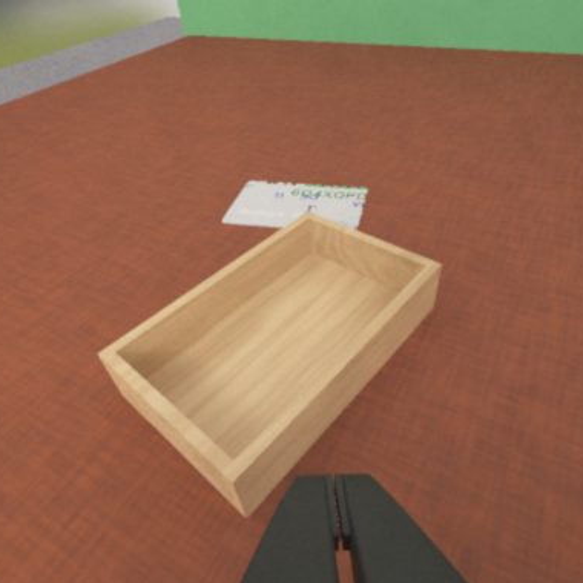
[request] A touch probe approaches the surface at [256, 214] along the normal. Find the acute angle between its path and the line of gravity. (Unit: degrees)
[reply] approximately 0 degrees
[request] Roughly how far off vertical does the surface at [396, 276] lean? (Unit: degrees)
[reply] approximately 0 degrees
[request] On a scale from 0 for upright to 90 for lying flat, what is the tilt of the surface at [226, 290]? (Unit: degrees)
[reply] approximately 0 degrees
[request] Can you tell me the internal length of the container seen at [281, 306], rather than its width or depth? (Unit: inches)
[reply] approximately 4 in
